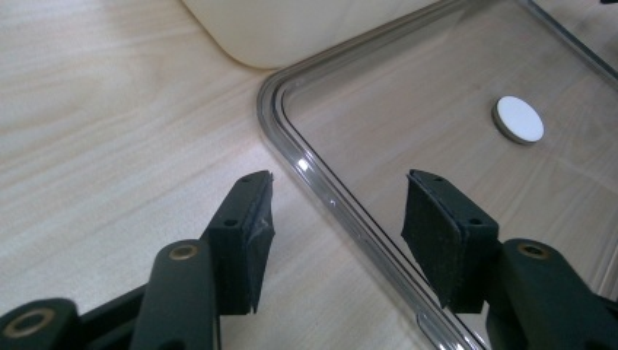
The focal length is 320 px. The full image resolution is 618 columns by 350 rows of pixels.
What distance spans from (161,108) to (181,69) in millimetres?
25

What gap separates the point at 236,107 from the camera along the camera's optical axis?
155 millimetres

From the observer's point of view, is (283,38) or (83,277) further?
(283,38)

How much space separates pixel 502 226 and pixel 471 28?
16.9cm

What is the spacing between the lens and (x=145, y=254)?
0.117 m

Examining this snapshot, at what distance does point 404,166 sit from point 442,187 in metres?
0.084

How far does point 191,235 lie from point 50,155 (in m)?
0.063

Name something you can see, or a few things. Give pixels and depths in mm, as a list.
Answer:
- disc [519, 118]: 210 mm

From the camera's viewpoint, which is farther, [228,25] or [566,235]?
[566,235]

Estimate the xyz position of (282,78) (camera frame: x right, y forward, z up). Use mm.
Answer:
(-15, 169, 52)

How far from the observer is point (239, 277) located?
0.238 feet

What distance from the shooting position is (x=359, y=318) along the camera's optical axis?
12.9 cm

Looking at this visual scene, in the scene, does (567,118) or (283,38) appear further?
(567,118)

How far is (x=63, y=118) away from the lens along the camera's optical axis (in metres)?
0.128

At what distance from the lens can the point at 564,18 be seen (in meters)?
0.317

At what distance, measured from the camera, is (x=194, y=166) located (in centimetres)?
13.6

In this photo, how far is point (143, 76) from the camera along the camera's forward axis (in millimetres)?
147

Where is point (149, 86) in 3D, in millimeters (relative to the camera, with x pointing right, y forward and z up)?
(-74, 146, 41)
